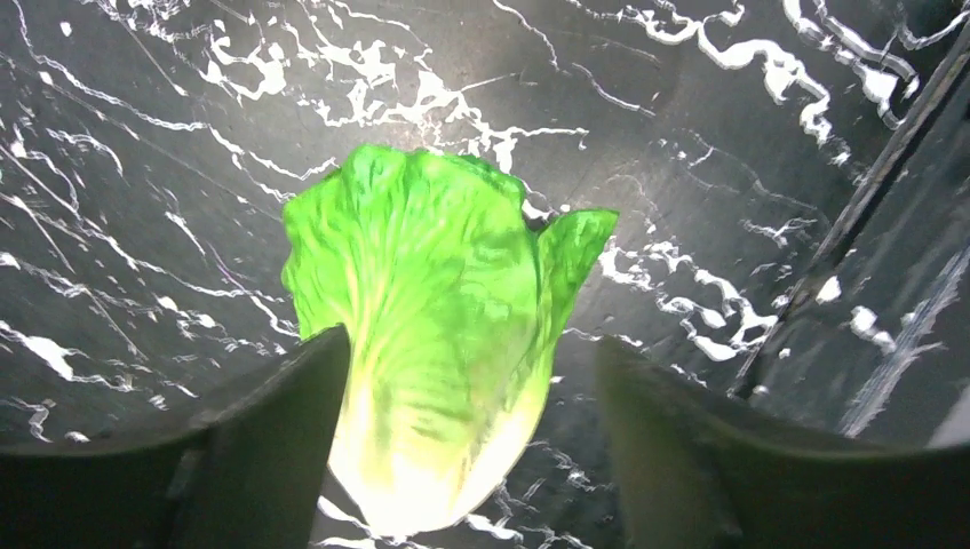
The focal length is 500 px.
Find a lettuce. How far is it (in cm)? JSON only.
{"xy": [419, 265], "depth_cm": 18.9}
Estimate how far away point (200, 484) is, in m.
0.071
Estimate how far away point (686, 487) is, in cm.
8.2
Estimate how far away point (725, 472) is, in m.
0.069
